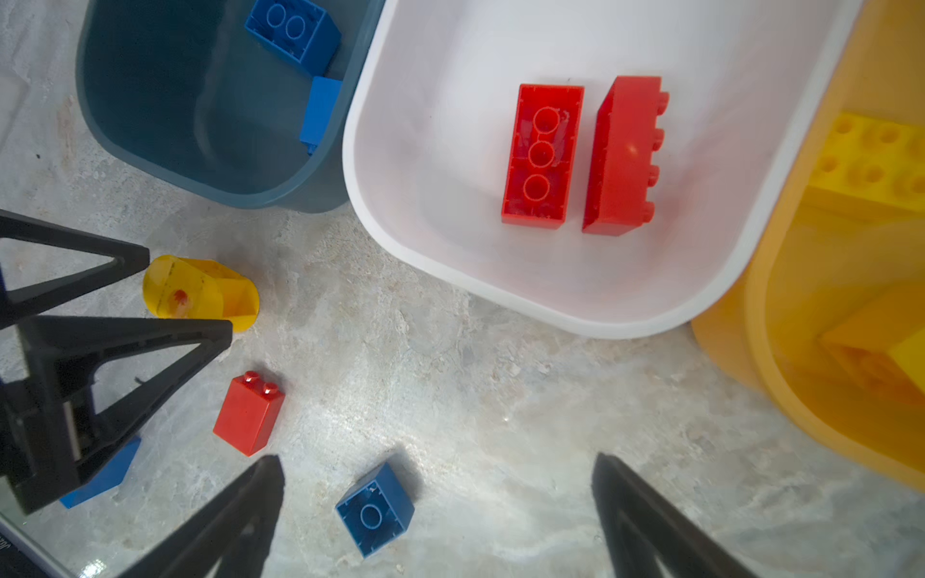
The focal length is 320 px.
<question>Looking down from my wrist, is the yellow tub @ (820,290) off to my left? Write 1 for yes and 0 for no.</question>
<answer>0</answer>
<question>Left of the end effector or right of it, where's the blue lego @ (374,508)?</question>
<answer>Left, no doubt.</answer>
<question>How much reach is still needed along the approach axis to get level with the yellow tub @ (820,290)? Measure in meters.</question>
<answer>It's 0.078m.</answer>
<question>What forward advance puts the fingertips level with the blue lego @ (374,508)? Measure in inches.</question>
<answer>2.1in more.</answer>
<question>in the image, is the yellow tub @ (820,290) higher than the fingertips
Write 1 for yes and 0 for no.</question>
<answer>1.</answer>
